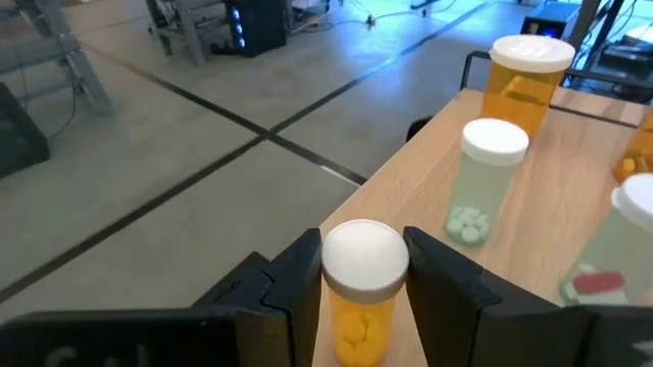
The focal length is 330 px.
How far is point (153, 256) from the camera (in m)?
1.323
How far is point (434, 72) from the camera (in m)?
2.491
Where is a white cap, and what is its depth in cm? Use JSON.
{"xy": [363, 248], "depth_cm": 9.5}
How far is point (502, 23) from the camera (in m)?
3.267
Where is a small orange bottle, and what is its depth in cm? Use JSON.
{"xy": [636, 161], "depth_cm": 19.0}
